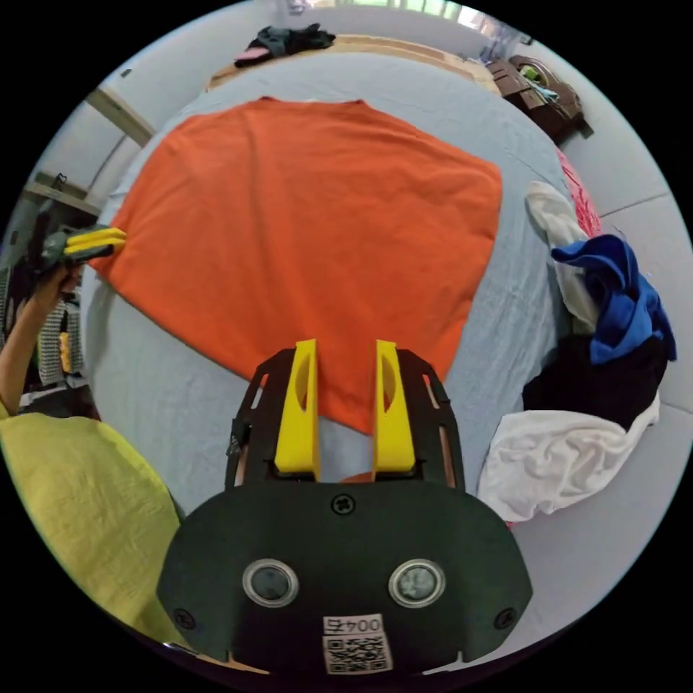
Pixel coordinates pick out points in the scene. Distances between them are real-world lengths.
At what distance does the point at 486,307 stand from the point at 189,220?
18.04 inches

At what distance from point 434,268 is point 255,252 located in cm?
22.1

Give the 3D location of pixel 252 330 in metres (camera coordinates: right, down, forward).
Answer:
(-0.116, -0.028, 0.230)

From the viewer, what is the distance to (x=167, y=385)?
0.235 metres

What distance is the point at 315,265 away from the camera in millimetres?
221

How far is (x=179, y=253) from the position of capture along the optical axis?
218 mm

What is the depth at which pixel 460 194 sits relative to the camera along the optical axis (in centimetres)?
19.9

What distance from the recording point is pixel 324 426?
24.0cm

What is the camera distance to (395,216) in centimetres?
21.0

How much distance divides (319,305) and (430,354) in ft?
0.466

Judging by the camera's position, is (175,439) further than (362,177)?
Yes

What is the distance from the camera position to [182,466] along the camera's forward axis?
24.9 centimetres

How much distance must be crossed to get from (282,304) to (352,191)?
0.170 metres

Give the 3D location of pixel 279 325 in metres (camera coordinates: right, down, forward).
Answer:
(-0.080, -0.033, 0.228)

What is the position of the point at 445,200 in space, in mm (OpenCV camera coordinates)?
(131, -203, 203)

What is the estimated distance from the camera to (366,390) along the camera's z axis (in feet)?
0.765

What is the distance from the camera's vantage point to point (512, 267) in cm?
22.7

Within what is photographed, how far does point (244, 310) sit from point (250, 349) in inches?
1.93

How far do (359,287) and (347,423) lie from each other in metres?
0.162

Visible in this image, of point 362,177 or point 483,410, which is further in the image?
point 483,410
